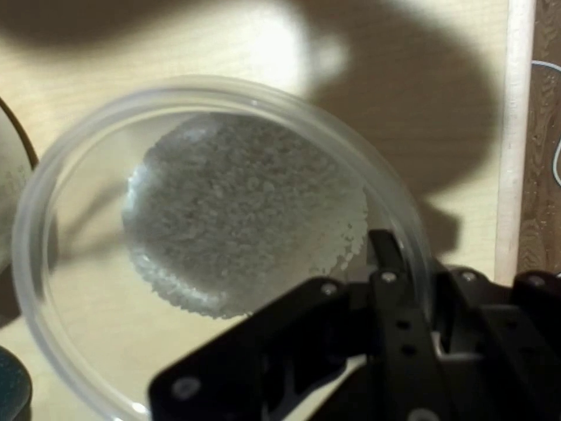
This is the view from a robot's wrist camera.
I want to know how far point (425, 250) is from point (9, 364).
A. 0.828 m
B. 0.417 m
B
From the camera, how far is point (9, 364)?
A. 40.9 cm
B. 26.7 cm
A
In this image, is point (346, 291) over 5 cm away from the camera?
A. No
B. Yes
B
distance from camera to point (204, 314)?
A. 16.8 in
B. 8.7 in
B
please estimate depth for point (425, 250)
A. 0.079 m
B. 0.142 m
B
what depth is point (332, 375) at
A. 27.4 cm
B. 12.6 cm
B
